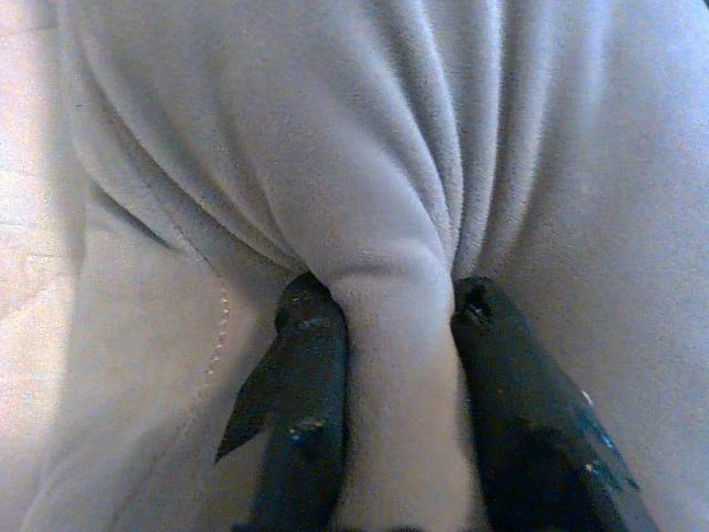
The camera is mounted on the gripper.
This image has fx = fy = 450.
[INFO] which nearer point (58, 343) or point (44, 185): point (58, 343)
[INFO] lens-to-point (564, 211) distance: 3.6 in
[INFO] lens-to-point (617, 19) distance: 3.5 in
